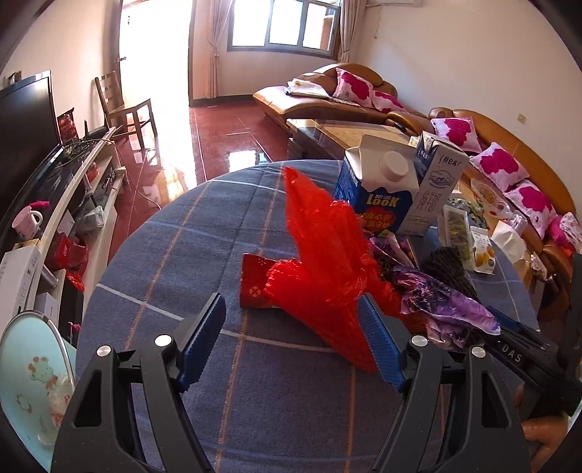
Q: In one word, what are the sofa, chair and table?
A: Furniture
Q: From the camera's point of view, is the point at (255, 287) or the point at (143, 129) farther away?
A: The point at (143, 129)
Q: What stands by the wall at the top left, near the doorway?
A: It is a wooden chair.
Q: Estimate depth: the point at (179, 78).
A: 225.8 cm
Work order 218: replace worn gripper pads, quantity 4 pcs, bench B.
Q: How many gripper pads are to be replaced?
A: 4 pcs
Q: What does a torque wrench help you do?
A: It helps you tighten a bolt to a set torque.
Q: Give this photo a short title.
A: Cluttered table in a living room
Q: I need the actual distance from the point at (314, 102) to the point at (255, 287), not the on-screen one.
A: 193.4 cm
